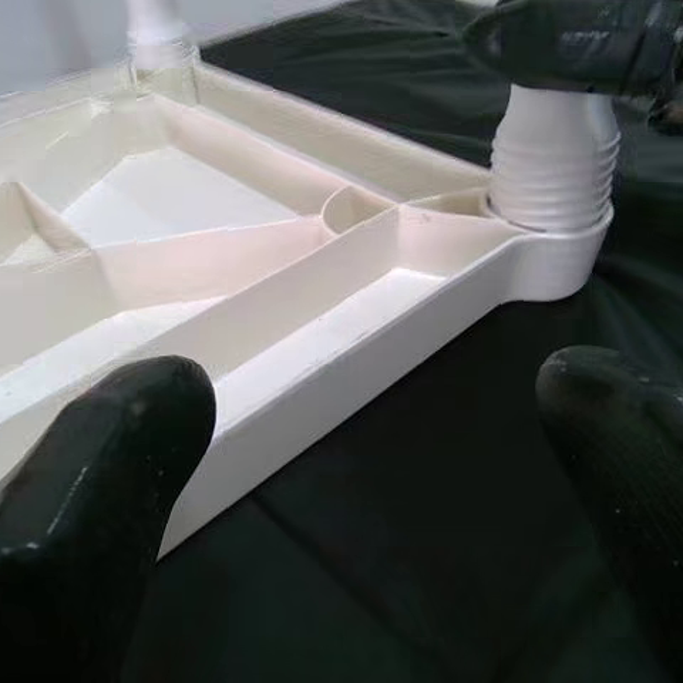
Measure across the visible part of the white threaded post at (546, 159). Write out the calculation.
Actual size ≈ 4.2 cm
Edges: (493, 154), (614, 167)
Size in the image = √((614 - 493)² + (167 - 154)²) = 122 px
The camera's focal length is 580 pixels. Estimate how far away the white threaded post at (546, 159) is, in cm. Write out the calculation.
Depth = focal length × actual size / size in the image = 580 × 4.2 / 122 = 20.0 cm
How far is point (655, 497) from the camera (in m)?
0.068
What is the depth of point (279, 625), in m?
0.138
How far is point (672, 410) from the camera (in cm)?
7.0
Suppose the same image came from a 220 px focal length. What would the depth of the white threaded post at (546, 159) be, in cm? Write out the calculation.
Depth = focal length × actual size / size in the image = 220 × 4.2 / 122 = 7.6 cm
